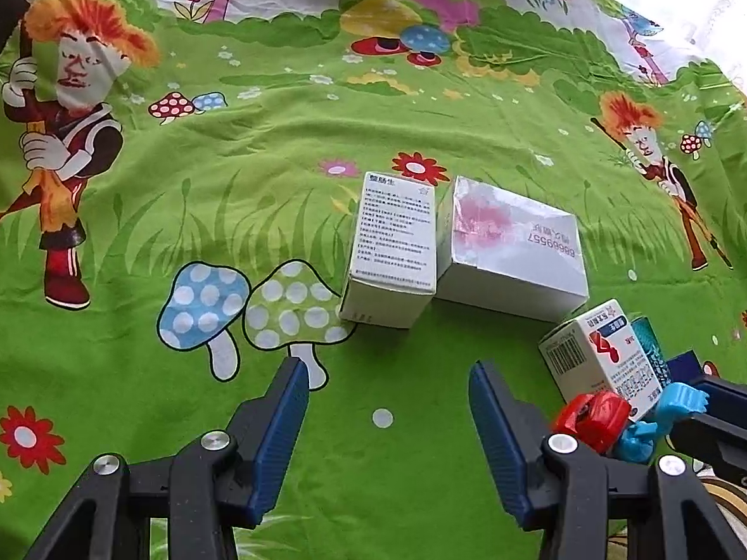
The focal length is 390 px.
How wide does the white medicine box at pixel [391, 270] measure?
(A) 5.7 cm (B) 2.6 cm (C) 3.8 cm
(C) 3.8 cm

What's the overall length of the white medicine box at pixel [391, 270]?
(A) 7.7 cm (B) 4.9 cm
(A) 7.7 cm

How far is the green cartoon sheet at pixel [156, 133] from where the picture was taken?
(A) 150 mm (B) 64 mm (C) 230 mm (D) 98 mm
(C) 230 mm

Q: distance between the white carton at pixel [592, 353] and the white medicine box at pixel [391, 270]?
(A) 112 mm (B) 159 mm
(A) 112 mm

